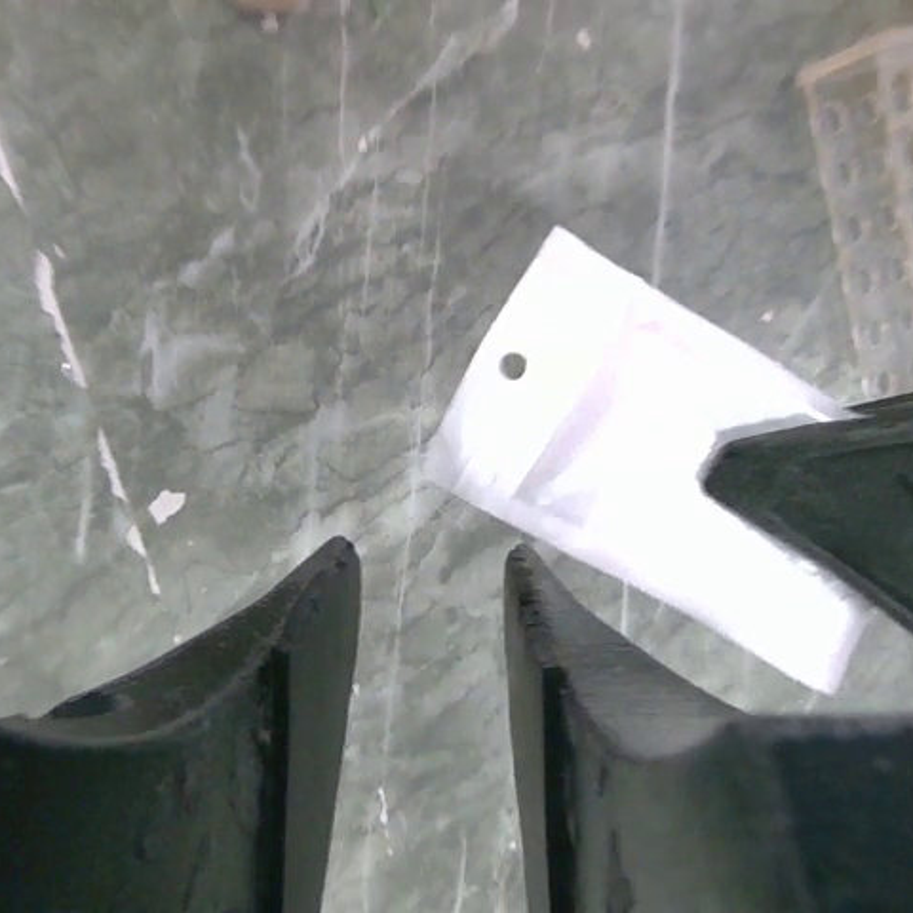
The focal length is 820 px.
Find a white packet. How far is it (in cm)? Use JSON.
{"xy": [609, 388], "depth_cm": 17.0}
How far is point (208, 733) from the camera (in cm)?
7.0
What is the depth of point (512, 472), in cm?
17.6
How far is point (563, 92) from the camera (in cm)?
24.0
